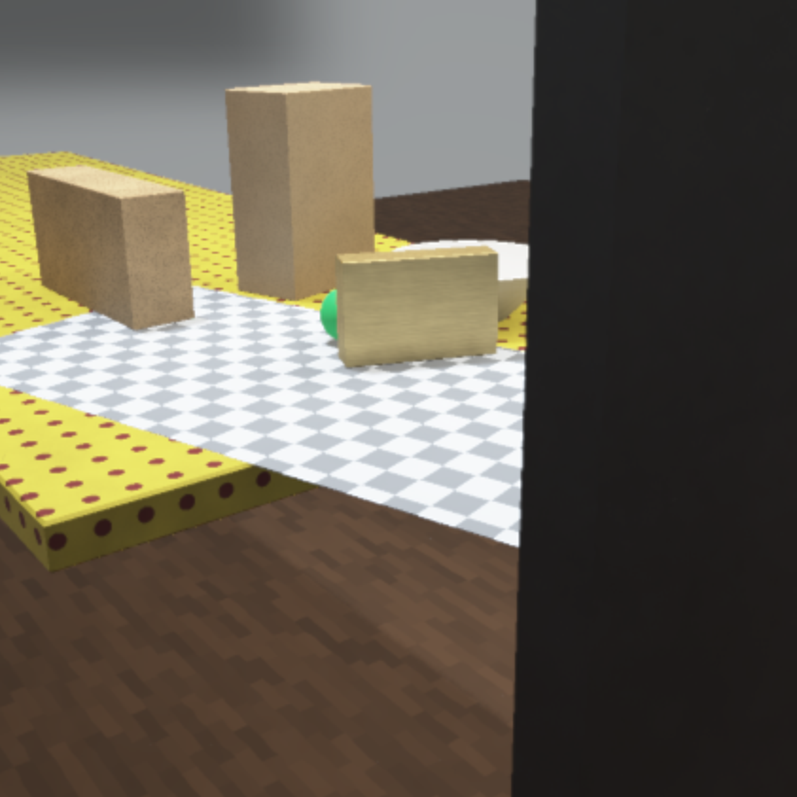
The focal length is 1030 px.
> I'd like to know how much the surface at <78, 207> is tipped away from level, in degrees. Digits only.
90
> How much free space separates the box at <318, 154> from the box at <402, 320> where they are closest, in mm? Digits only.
168
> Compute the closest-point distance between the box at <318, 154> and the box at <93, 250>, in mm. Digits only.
76
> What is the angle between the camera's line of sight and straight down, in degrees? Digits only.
70
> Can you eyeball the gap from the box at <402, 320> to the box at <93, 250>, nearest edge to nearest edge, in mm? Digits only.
166
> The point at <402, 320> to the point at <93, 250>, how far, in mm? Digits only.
291
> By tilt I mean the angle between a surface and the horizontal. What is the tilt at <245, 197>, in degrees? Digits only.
90
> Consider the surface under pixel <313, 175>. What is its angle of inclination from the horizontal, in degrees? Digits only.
90
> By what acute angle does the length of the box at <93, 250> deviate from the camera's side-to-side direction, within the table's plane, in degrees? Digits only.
51
